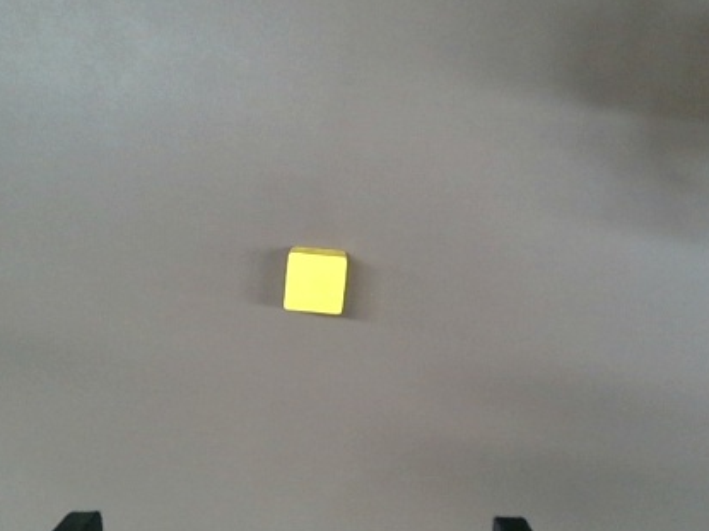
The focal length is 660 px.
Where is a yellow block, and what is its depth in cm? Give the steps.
Location: (315, 268)
Opposite edges: (313, 311), (318, 250)
Apparent size = sqrt((318 - 313)^2 + (311 - 250)^2) = 61 px
True size ≈ 5.2 cm
Distance = focal length * true size / apparent size = 660 * 5.2 / 61 = 56.3 cm
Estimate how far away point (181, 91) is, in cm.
57.8
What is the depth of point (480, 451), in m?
0.633
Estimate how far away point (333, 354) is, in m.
0.618
